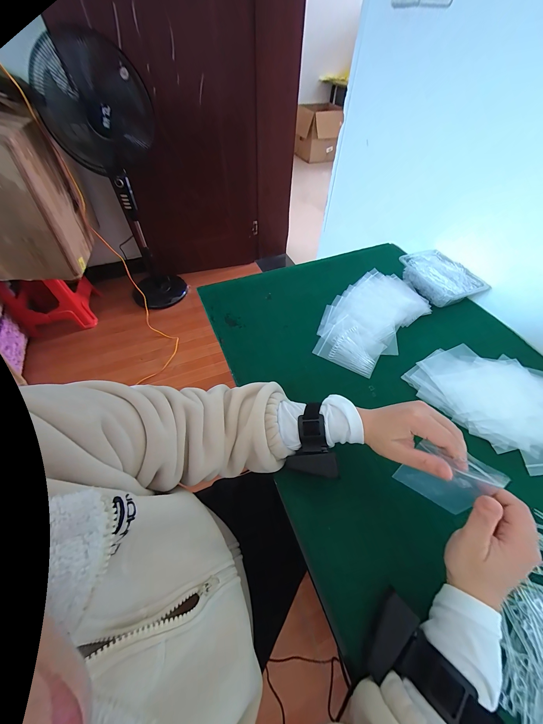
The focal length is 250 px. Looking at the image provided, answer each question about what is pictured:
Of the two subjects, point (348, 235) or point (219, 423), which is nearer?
point (219, 423)

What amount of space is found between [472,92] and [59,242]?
1507mm

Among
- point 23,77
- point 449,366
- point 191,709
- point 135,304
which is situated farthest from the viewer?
point 135,304

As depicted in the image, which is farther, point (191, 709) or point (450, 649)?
point (450, 649)

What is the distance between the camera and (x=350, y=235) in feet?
3.50

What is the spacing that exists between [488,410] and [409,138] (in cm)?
87.1

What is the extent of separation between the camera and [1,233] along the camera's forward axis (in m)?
0.94

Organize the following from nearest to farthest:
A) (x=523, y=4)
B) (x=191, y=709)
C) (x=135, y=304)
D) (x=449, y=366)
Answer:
(x=191, y=709)
(x=449, y=366)
(x=523, y=4)
(x=135, y=304)

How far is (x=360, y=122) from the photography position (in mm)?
753

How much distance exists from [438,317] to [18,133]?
56.40 inches

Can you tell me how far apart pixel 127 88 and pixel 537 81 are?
1243mm

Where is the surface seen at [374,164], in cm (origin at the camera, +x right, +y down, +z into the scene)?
(35.2, -67.4, 84.3)

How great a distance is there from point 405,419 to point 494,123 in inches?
39.74

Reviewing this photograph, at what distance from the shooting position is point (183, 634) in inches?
7.50

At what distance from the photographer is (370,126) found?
0.76 m

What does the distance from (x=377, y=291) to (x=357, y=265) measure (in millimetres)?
203

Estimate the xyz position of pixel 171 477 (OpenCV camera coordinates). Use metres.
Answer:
(-0.115, 0.133, 0.284)

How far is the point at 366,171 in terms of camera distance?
2.831 feet

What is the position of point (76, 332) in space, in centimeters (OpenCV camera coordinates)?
(-114.0, -17.0, 144.9)

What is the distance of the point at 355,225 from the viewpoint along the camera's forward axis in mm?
1028

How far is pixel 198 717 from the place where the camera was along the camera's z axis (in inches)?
6.73

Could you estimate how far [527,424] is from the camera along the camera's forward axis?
15.61 inches

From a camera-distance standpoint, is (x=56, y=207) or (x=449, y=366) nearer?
(x=449, y=366)
